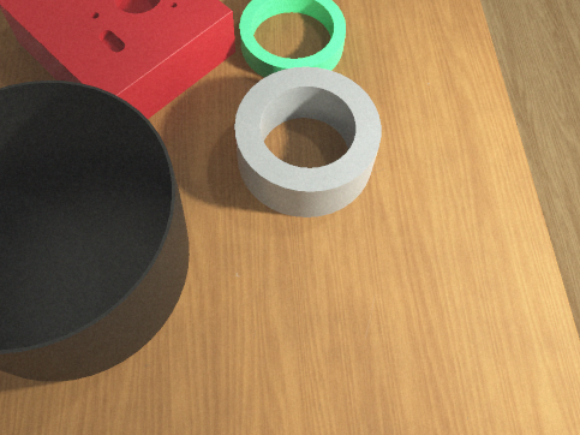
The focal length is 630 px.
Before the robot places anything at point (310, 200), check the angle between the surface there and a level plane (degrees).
90°
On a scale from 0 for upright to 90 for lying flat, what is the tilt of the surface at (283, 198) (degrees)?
0°
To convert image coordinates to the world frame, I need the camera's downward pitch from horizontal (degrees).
66°
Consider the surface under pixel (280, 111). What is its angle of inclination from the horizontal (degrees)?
90°
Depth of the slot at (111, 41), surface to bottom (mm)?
8 mm
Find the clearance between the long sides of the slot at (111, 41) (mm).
12 mm
